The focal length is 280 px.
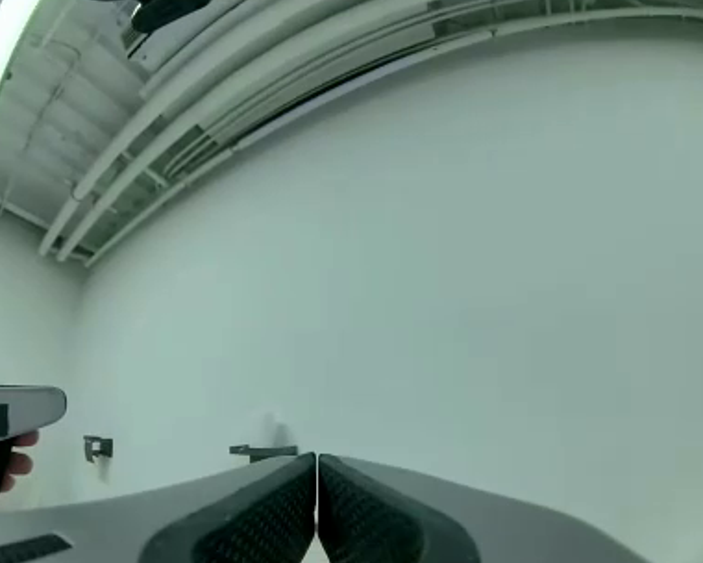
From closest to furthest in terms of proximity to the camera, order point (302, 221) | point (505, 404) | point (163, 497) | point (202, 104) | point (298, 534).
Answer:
point (163, 497) → point (298, 534) → point (505, 404) → point (302, 221) → point (202, 104)

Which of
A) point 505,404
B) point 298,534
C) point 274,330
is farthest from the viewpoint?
point 274,330

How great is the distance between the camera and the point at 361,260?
0.813m

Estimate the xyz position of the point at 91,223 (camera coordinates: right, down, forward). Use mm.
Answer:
(-1787, -472, 1481)

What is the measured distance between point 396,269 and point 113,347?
1560mm

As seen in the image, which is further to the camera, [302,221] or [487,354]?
[302,221]

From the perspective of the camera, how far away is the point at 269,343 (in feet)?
2.663

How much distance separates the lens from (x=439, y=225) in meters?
0.767

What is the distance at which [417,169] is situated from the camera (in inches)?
34.73

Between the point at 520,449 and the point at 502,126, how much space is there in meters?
0.933

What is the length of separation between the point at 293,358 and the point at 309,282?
23.8 cm

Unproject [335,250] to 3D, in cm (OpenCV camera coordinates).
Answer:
(-4.8, -9.5, 86.3)

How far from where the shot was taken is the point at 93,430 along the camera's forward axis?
40.18 inches

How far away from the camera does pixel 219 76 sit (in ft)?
3.592

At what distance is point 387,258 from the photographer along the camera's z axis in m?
0.782

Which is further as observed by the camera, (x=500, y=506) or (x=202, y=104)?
(x=202, y=104)

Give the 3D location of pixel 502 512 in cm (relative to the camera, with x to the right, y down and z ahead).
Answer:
(4.4, 6.2, 5.8)

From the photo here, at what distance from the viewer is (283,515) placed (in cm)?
7.1

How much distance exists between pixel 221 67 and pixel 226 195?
2.005ft

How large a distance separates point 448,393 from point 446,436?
93mm

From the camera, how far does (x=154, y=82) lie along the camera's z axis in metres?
1.015

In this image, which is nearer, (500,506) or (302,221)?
(500,506)

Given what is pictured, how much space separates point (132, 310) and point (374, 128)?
4.901ft
